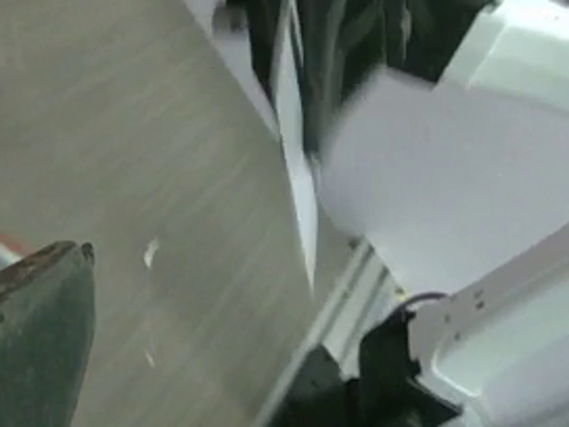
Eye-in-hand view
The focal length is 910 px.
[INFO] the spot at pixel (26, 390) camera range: 12.5 centimeters
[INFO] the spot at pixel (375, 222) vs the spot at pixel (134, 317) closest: the spot at pixel (134, 317)
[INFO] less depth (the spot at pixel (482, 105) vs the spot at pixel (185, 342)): the spot at pixel (185, 342)
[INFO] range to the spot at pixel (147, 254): 70.6 centimeters
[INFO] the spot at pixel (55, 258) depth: 13.7 centimeters
